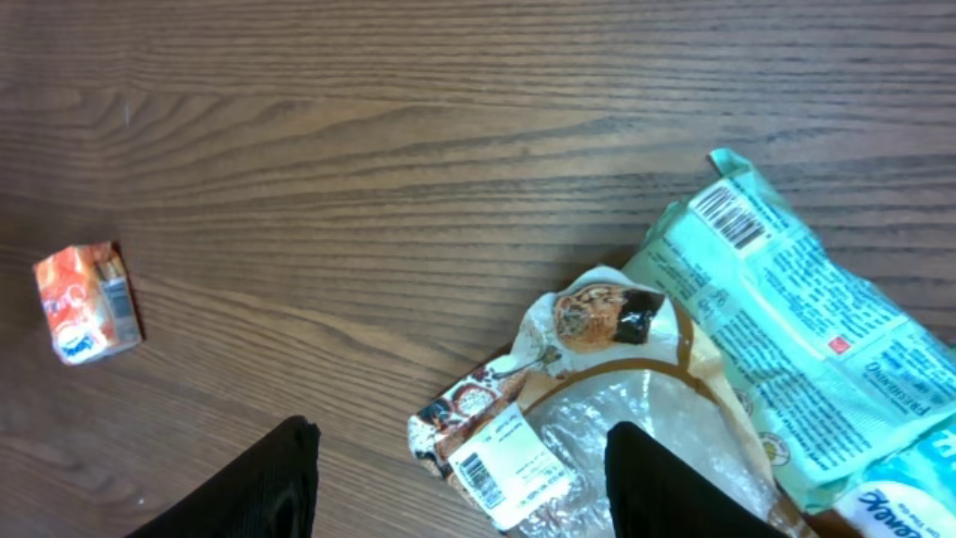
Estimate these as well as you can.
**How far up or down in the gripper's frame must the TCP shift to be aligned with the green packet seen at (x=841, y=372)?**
1.2 in down

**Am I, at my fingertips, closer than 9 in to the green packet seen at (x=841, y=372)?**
yes

